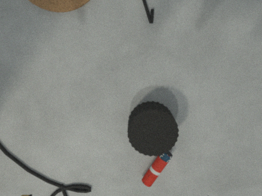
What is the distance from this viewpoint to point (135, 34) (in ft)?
0.74

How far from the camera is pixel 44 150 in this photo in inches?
10.32

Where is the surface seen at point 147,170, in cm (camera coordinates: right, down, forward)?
(2.1, 9.4, 26.7)

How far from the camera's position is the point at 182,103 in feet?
0.80

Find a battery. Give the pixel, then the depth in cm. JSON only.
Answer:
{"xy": [156, 168], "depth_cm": 25.1}

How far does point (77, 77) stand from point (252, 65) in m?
0.19

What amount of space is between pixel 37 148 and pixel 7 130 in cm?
4.3

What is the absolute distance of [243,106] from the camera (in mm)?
244

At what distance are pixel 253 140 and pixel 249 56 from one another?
0.334 feet

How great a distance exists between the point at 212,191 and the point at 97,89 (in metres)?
0.20

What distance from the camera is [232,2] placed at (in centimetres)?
21.6

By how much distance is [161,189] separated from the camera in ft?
0.90

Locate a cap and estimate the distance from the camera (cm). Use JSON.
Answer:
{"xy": [152, 129], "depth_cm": 21.9}

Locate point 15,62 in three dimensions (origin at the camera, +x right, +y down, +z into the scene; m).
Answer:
(-0.132, -0.040, 0.234)

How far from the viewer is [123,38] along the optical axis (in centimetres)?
22.6

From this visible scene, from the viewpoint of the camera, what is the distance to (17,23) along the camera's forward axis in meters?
0.22
